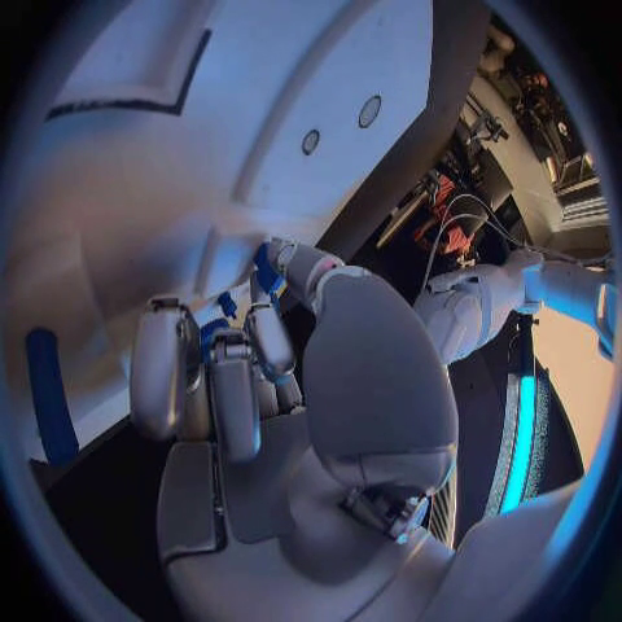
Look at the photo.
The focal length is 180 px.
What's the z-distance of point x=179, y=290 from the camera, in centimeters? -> Approx. 9.8 cm
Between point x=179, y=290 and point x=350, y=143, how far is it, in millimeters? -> Approx. 143 mm
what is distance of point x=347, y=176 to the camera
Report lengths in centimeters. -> Approx. 14.1 cm
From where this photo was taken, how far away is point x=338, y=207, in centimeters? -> Approx. 19.5 cm
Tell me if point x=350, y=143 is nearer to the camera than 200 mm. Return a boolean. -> True
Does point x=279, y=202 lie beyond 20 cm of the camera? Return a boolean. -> False
